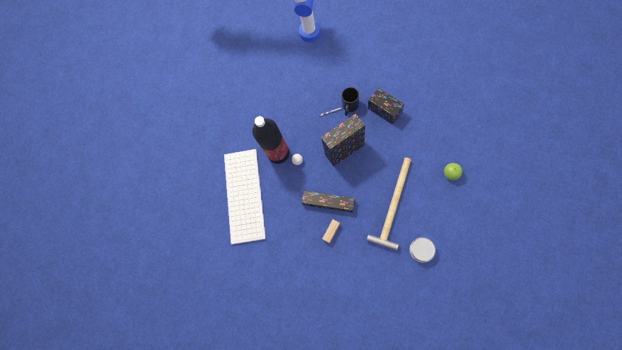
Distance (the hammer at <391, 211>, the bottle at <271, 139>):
0.50 m
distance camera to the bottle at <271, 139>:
1.28 m
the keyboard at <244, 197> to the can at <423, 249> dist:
0.68 m
